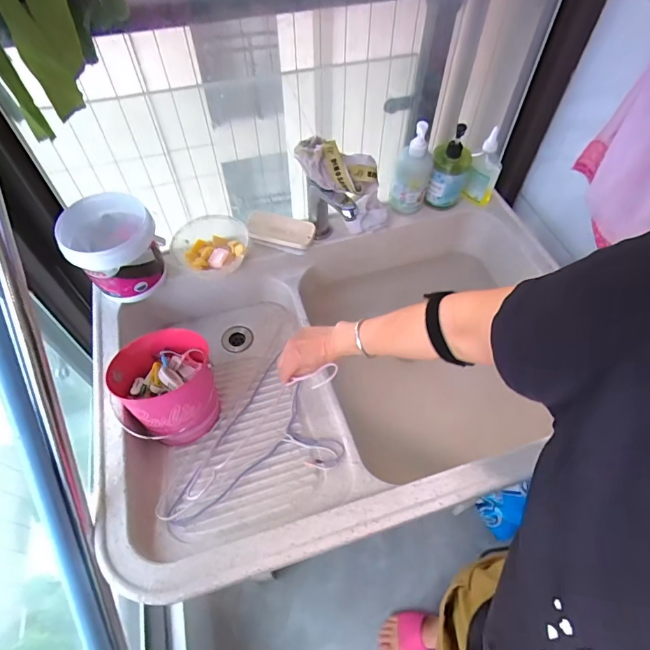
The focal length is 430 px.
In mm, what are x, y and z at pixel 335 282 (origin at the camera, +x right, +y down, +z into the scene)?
(22, -93, 934)

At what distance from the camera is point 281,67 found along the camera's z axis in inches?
31.80

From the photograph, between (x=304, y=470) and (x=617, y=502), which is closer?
(x=617, y=502)

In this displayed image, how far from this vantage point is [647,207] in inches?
24.94

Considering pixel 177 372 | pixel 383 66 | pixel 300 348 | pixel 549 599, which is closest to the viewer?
pixel 549 599

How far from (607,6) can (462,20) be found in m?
0.243

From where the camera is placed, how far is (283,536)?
22.08 inches

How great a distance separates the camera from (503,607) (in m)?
0.258

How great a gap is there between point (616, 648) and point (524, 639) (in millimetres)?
50

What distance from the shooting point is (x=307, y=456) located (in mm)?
666

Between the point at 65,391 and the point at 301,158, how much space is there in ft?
2.639

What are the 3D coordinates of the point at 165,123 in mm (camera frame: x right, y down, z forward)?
(-313, -395, 844)

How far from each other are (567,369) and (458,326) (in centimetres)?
18.4

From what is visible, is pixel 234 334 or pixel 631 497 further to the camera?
pixel 234 334

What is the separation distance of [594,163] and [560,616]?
2.559 feet

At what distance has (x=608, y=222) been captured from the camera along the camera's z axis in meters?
0.696

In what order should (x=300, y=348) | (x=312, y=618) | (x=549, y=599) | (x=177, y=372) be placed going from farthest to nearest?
(x=312, y=618) > (x=177, y=372) > (x=300, y=348) > (x=549, y=599)

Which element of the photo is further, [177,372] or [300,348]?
[177,372]

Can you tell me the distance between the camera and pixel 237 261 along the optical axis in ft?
2.576

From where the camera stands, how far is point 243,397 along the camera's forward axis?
77.3 centimetres

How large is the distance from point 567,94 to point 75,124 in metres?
0.909

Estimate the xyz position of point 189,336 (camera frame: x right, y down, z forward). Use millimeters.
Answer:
(-225, 19, 713)

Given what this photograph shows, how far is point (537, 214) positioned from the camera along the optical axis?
0.900 metres
